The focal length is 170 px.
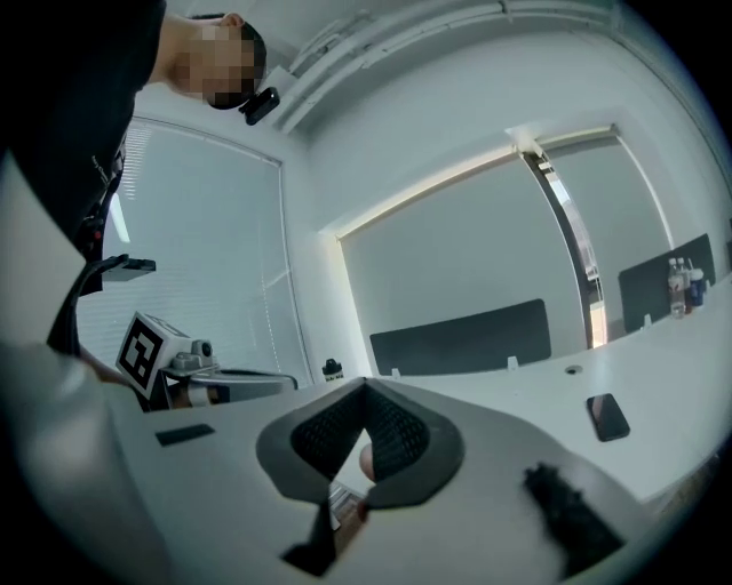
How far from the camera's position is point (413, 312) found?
967 mm

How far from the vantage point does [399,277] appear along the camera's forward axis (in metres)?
1.015

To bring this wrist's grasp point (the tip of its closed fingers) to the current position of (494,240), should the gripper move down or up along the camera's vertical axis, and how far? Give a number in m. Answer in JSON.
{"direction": "up", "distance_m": 0.302}

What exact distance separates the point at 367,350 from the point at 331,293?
46.5 cm

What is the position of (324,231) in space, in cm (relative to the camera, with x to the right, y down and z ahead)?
(-30.1, -43.4, 119.4)

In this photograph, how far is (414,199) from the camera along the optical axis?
950 mm

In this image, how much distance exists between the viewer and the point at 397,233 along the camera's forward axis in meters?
1.019

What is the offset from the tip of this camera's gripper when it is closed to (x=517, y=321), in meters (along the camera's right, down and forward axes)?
(0.574, 0.061, 0.412)

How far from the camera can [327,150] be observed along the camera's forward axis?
1.198m

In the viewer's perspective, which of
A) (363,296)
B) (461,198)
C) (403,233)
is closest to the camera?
(461,198)

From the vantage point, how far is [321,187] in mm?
1197

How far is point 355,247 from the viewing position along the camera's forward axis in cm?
120.3

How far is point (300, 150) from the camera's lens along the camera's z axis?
126.5 centimetres

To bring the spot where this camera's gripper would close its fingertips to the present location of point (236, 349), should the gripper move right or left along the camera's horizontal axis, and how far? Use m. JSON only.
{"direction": "left", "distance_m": 0.563}

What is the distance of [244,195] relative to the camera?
2.701 ft

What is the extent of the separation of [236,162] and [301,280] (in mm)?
909

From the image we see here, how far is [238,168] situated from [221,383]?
1304 millimetres

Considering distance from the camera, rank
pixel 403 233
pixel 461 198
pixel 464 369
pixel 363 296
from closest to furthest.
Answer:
1. pixel 464 369
2. pixel 461 198
3. pixel 403 233
4. pixel 363 296

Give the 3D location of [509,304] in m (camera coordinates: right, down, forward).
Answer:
(0.684, 0.064, 0.683)

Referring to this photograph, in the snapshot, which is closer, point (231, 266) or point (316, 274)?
point (231, 266)

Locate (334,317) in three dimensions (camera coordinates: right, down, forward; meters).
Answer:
(-0.201, 0.167, 1.090)

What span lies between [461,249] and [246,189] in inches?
50.77

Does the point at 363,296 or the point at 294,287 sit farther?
the point at 363,296

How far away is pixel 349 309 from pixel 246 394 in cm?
107.9

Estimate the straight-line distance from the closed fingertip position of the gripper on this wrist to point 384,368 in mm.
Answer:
849

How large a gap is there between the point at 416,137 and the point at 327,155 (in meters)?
0.767

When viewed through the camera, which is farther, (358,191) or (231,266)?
(358,191)
